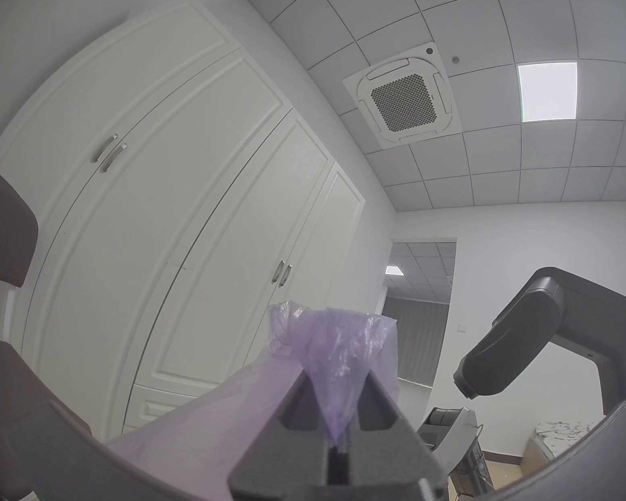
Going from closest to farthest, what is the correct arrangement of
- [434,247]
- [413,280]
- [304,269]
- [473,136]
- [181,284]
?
[181,284]
[304,269]
[473,136]
[434,247]
[413,280]

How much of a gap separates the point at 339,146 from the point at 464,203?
1.83m

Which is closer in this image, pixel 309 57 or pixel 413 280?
pixel 309 57

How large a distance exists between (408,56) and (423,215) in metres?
2.14

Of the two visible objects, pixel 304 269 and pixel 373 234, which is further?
pixel 373 234

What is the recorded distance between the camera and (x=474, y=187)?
202.3 centimetres

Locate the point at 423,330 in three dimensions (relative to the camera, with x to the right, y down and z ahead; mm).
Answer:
(3491, 2630, 5936)

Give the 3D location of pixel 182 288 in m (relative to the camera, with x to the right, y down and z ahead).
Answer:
(-0.448, 0.130, 0.657)

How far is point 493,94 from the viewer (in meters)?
1.06

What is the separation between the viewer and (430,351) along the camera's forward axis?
214.87 inches

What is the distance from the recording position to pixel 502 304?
164.3cm

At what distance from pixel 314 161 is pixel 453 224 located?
2300 millimetres

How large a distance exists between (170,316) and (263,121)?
86.6 centimetres

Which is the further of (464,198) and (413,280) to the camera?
(413,280)

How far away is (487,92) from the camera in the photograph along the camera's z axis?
1.09 metres

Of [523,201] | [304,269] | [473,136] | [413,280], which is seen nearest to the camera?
[304,269]

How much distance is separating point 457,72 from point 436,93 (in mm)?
252

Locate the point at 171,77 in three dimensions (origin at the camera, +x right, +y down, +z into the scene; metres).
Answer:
(-0.536, -0.616, 0.540)

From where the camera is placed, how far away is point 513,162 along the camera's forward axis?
4.806 feet

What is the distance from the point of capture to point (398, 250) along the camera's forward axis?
416.4cm

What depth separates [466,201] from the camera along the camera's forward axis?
89.97 inches

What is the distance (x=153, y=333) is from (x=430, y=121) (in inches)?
95.33

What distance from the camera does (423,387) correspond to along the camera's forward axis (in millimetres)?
4866
